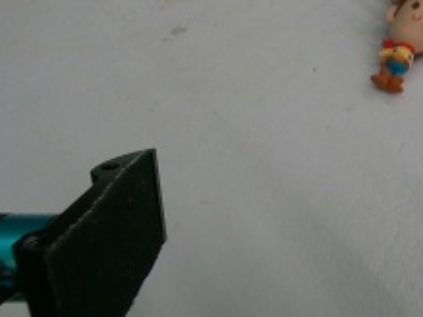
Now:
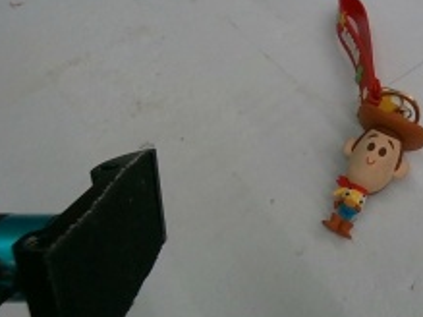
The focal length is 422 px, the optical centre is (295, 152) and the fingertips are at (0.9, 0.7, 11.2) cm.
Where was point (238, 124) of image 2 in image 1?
[271, 11]
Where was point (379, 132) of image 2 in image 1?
out of view
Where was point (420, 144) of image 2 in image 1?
out of view
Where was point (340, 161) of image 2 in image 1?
[381, 32]
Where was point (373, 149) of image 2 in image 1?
[418, 7]
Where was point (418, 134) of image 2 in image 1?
out of view
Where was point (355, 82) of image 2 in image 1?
out of view
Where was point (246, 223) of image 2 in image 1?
[290, 86]
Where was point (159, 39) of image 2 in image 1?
out of view
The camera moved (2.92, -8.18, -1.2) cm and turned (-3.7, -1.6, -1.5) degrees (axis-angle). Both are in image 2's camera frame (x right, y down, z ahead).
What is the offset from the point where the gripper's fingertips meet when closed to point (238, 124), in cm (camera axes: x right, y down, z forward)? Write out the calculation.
Same point in image 1: (271, 11)
Lens distortion: small
Without the rotation = (271, 11) rotated by (3.7, 1.6, 1.5) degrees = (287, -20)
Parallax in y = -20 - 124 = -144 px
Pixels from centre = -20 - 152 = -172 px
Depth = (focal length · move down - pixels from centre · move ahead) / parallax = (422 · (-8.18) - (-172) · (-1.2)) / (-144) = (-3451.96 - 206.4) / (-144) = -3658.36 / (-144) = 25.4 cm
Right of the camera = (x - centre x) · depth / focal length = (238 - 295) · 25.4 / 422 = -3.4 cm
Down from the camera = (y - centre y) · depth / focal length = (124 - 152) · 25.4 / 422 = -1.7 cm
Offset = (right, down, depth) - fingertips = (-3.4, -1.7, 25.4) - (0.9, 0.7, 11.2) = (-4.3, -2.4, 14.2) cm
Is that point where the fingertips would close? no
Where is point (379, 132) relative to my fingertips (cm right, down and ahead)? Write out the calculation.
Same point in image 1: out of view, so can't triangulate
Estimated depth ≈ 21.9 cm
Right of the camera = (x - centre x) · depth / focal length = (379 - 295) · 21.9 / 422 = 4.4 cm
Down from the camera = (y - centre y) · depth / focal length = (132 - 152) · 21.9 / 422 = -1.0 cm
Offset = (right, down, depth) - fingertips = (4.4, -1.0, 21.9) - (0.9, 0.7, 11.2) = (3.5, -1.7, 10.7) cm
Is that point where the fingertips would close? no
